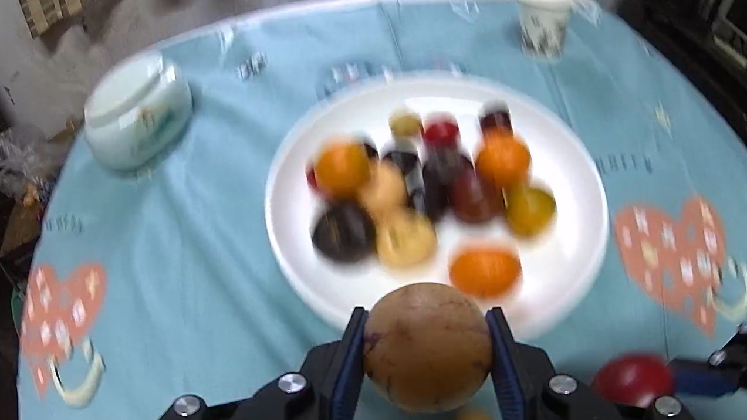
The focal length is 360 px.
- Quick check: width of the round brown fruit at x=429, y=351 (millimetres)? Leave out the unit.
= 37
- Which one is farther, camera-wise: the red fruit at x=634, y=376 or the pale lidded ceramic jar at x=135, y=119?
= pale lidded ceramic jar
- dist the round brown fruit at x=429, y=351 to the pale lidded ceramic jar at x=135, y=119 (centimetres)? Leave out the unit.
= 34.5
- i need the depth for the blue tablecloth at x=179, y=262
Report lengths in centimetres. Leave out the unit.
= 23.7
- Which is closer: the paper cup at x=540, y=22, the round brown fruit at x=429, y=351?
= round brown fruit
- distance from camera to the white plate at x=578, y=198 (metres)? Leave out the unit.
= 0.271
